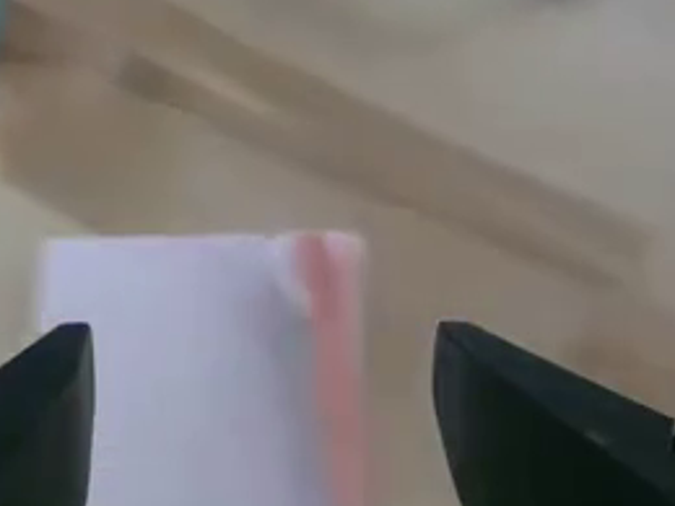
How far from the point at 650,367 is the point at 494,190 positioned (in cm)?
4.6

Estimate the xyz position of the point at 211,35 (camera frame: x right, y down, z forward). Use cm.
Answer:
(-3.1, -5.3, 20.0)

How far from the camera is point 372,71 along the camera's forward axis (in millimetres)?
194

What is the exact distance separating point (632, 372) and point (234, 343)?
0.082m

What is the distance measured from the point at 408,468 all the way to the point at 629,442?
109 mm

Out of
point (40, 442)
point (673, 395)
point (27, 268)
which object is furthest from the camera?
point (27, 268)

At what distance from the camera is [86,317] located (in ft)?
0.646

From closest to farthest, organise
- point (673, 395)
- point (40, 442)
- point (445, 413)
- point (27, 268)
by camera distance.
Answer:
point (40, 442) → point (445, 413) → point (673, 395) → point (27, 268)

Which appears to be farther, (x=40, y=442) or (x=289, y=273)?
(x=289, y=273)

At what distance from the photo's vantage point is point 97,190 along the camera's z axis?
0.200 metres

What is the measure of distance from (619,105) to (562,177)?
0.063ft

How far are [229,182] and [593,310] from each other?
0.082m

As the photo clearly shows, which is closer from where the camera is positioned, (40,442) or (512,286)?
(40,442)

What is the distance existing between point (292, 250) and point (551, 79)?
0.219 feet

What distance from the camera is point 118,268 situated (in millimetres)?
197

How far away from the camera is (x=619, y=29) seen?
18.7cm

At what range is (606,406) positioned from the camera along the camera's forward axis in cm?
8.8

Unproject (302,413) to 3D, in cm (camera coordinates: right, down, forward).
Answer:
(-0.8, 3.5, 18.8)

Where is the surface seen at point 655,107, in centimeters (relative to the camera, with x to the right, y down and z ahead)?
(6.4, -3.0, 18.5)

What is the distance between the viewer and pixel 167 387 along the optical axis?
7.57 inches

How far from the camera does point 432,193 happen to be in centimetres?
18.9

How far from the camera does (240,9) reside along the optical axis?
0.655ft
